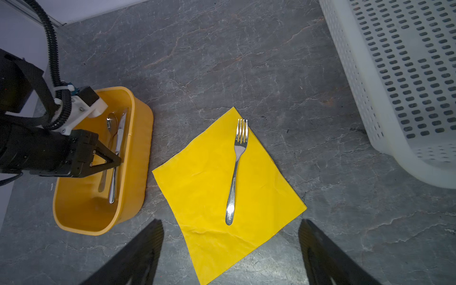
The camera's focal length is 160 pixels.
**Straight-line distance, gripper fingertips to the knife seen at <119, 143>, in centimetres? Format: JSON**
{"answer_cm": 36.6}

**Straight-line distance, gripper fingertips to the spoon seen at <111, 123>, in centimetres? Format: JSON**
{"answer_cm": 38.8}

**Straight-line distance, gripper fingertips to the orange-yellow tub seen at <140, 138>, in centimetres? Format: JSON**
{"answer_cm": 27.2}

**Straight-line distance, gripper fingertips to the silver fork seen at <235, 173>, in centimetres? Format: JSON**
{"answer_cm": 17.9}

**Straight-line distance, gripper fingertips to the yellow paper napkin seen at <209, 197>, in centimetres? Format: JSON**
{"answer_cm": 19.5}

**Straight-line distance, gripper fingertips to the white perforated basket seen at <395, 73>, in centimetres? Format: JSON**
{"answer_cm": 31.5}

